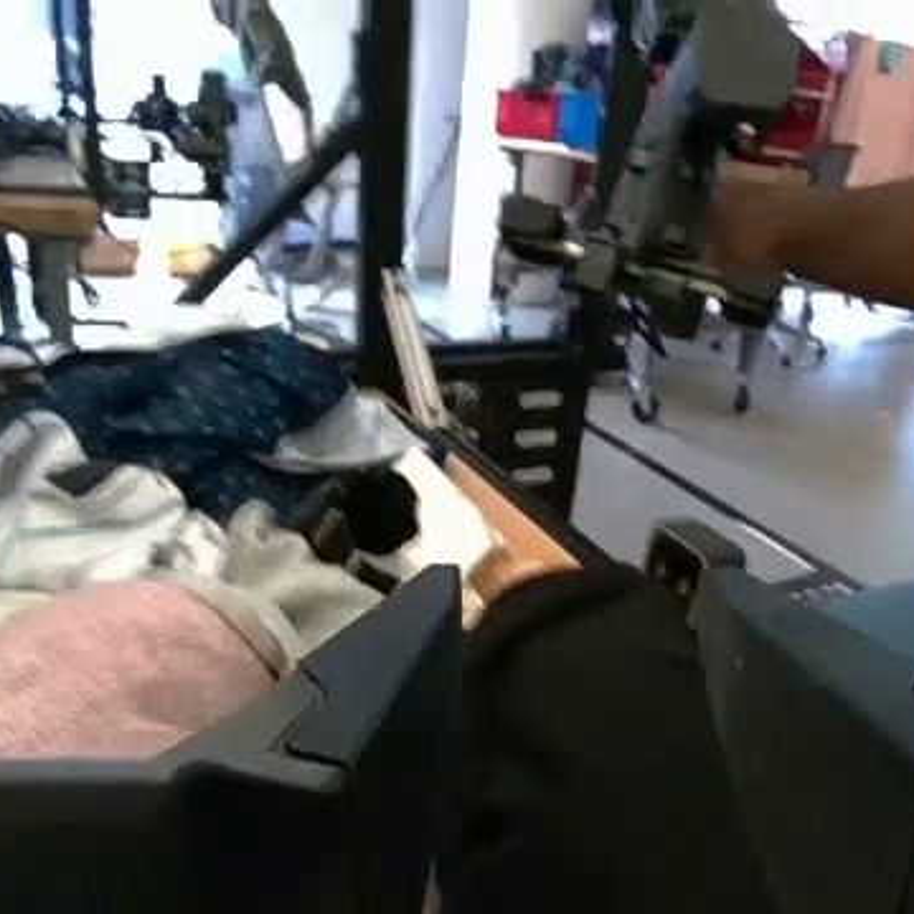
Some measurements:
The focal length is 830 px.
Would a gripper nudging the black garment located at (600, 828) straight to the image's vertical midline push it left or right?
left

Which half of the picture would contain the part of the black garment located at (600, 828), left or right, after a flip that keeps the left and right edges where they are?
right

